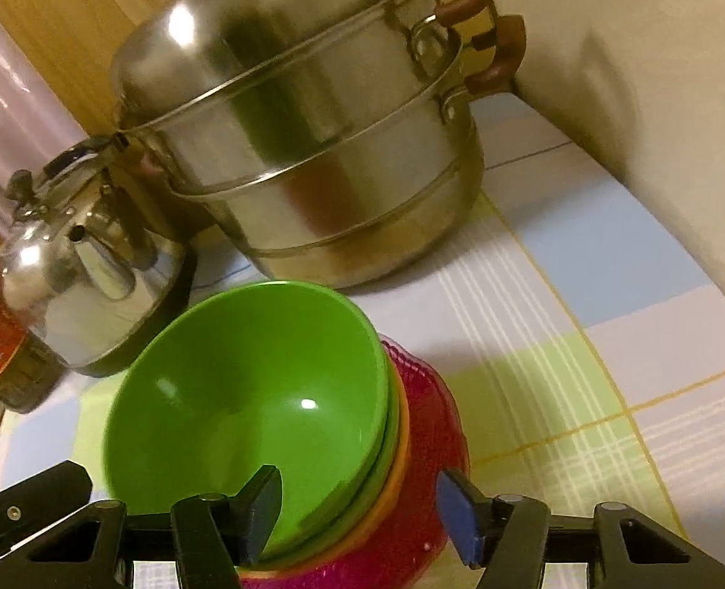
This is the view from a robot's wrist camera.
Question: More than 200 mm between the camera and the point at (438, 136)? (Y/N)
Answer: Y.

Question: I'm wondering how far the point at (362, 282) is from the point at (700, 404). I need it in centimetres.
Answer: 28.0 cm.

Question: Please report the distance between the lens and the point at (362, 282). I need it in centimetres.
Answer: 39.9 cm.

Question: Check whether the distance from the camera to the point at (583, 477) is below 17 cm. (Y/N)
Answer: N.

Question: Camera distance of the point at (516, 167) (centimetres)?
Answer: 44.9 cm.

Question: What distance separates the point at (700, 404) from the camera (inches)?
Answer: 9.3 in.

